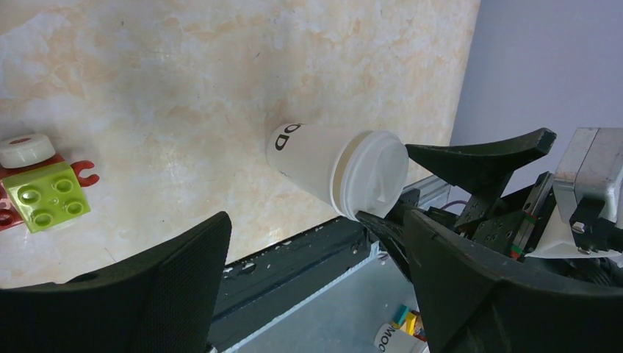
I need to move sideways to line up with the white lid at (377, 167), and the move is 0.054 m right.
From the viewpoint of this photo, the white paper cup at (347, 165) is 0.276 m away.
For alignment with the white paper cup at (347, 165), the direction of travel is right.
The forward offset of the white lid at (377, 167) from the gripper's fingertips along the gripper's axis is 0.110 m.
